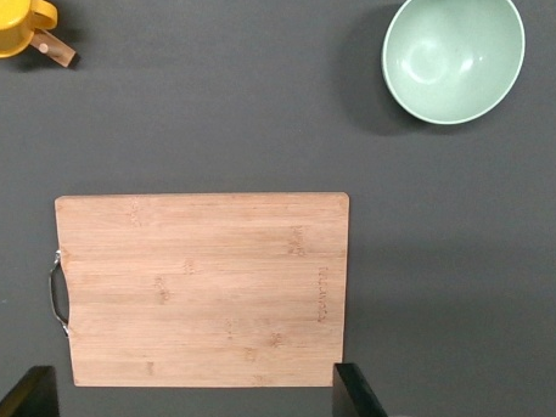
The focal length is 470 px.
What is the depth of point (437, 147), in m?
0.524
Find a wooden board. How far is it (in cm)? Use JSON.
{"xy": [213, 291], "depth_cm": 55.5}
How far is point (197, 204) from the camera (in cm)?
53.3
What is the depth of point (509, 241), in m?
0.545
